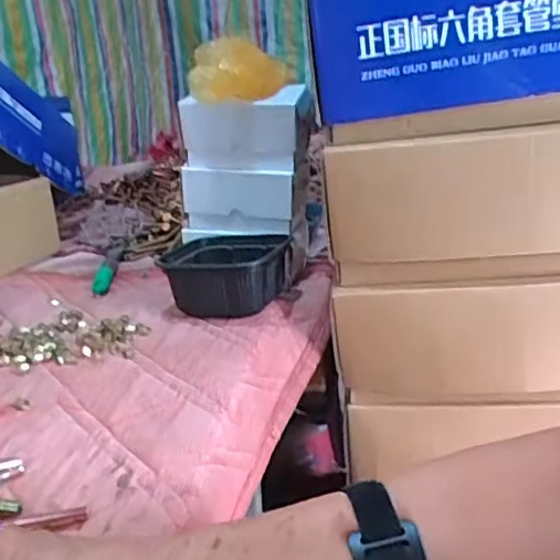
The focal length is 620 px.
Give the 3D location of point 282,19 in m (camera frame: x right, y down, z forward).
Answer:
(0.009, -1.039, 2.495)

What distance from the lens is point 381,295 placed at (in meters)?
0.776

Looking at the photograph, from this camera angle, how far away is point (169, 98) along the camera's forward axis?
253.3 cm

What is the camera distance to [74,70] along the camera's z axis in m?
1.885

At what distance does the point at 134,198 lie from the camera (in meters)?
1.630

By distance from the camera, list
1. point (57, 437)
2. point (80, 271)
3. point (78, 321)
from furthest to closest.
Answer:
point (80, 271), point (78, 321), point (57, 437)

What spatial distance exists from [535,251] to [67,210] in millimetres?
1185

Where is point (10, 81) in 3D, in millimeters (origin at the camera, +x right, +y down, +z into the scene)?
(-467, -345, 1087)

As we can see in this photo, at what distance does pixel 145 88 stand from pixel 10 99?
138.8 centimetres

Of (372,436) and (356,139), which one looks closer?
(356,139)

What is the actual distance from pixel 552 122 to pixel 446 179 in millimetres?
140

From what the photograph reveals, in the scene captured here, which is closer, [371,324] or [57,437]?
[57,437]

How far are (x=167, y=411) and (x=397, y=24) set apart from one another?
50.2 centimetres

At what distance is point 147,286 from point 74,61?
1179 mm

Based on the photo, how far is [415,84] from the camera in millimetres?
755

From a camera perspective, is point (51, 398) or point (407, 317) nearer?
point (51, 398)

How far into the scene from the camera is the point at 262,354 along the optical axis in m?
0.766

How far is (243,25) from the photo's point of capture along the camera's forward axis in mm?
2487

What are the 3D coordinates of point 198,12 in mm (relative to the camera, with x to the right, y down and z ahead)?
(-319, -1042, 2444)

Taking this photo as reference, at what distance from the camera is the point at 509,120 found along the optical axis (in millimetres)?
742

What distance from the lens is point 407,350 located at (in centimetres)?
79.9

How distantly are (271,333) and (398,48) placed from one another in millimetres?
382

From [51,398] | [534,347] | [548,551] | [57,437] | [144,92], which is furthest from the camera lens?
[144,92]
